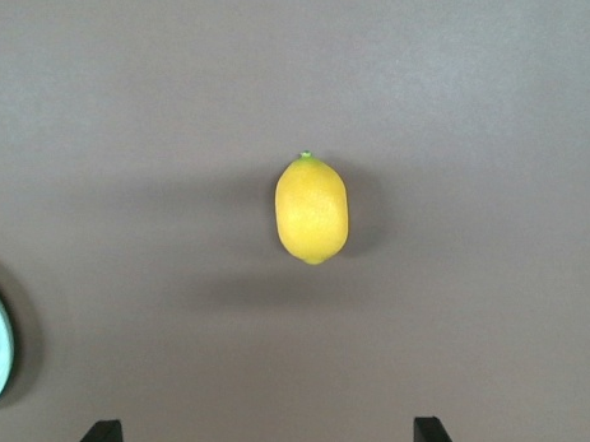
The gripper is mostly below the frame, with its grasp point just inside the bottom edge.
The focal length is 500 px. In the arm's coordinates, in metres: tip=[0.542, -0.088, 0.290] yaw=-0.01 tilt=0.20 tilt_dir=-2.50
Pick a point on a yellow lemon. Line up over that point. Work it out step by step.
Yellow lemon: at (312, 198)
Spot straight below the gripper: (333, 249)
Gap right in the picture ≈ -0.015 m
Gap up in the picture ≈ 0.042 m
Picture right, in the arm's axes = (cos(yaw), sin(yaw)) = (cos(-0.01), sin(-0.01)) = (1.000, -0.010)
Picture up, in the arm's axes = (-sin(yaw), cos(yaw)) = (0.010, 1.000)
Move = gap right × picture right + gap up × picture up = -0.015 × (1.000, -0.010) + 0.042 × (0.010, 1.000) = (-0.015, 0.042) m
New position = tip + move = (0.542, -0.088) + (-0.015, 0.042) = (0.527, -0.046) m
Distance to move = √((-0.015)² + 0.042²) = 0.045 m
Lined up before moving (within 0.02 m)? 0.045 ≥ 0.02, so no
